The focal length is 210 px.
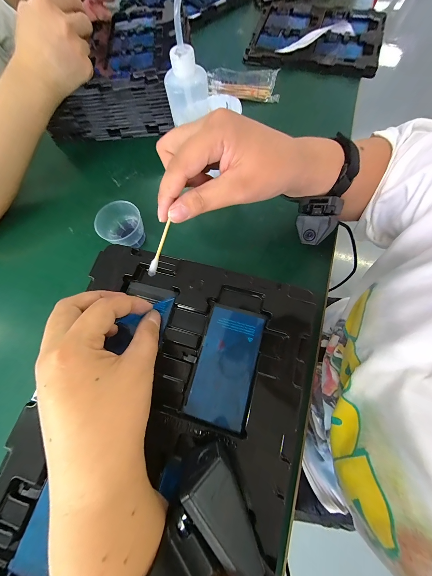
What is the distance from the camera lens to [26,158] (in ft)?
1.075

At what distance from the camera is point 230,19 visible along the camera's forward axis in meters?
0.510

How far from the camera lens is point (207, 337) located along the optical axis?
0.620 feet

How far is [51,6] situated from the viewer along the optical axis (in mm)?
250

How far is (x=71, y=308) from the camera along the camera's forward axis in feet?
0.510

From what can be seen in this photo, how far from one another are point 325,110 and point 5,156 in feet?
2.012

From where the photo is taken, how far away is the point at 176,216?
0.562 feet

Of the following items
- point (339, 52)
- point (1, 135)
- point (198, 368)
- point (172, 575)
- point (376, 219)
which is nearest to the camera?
point (172, 575)

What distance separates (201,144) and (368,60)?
0.547m

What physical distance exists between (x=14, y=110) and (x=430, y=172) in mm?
502

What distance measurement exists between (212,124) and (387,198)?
20.4 cm

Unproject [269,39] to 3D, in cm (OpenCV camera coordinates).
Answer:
(11.9, -55.2, 46.2)

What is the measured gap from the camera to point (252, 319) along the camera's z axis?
0.189m

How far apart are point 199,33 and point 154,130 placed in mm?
364

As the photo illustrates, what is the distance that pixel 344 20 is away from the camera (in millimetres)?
457

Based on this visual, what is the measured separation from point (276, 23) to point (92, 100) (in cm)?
45.6

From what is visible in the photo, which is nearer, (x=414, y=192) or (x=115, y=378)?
(x=115, y=378)

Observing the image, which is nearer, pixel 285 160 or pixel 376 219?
pixel 285 160

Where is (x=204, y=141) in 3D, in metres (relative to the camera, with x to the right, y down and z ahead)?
(-0.008, -0.102, 0.144)

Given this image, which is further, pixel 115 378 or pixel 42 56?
pixel 42 56

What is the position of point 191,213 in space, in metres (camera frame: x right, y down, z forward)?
(-0.020, -0.061, 0.170)

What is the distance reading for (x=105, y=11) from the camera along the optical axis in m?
0.352

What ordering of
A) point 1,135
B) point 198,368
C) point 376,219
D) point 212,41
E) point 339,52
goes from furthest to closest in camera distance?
point 212,41, point 339,52, point 1,135, point 376,219, point 198,368
